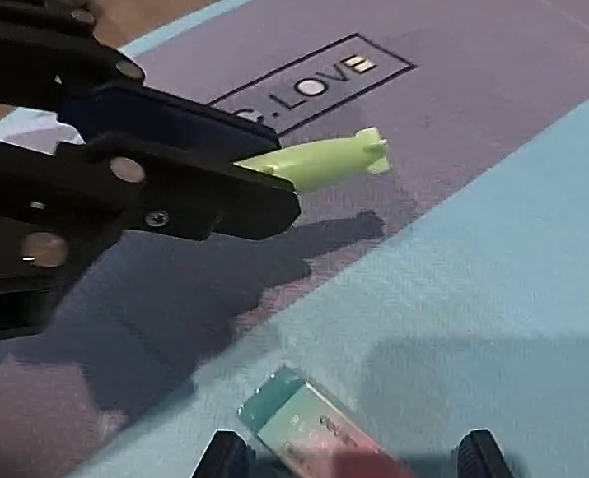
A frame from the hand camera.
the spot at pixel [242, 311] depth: 15.4 cm
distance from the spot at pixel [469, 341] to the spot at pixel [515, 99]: 11.9 cm
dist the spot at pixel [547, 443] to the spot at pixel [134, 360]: 12.5 cm
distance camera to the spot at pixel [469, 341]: 14.2 cm
